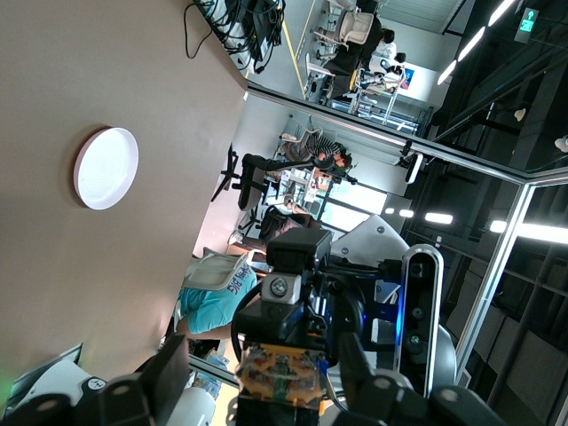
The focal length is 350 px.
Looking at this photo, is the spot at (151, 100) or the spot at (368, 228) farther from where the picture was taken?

the spot at (151, 100)

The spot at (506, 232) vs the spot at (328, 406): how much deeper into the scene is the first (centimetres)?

109.9 centimeters

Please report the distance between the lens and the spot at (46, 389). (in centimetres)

76.6 centimeters

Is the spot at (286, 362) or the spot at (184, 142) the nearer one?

the spot at (286, 362)

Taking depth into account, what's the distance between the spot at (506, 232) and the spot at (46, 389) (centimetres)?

155.2 centimeters

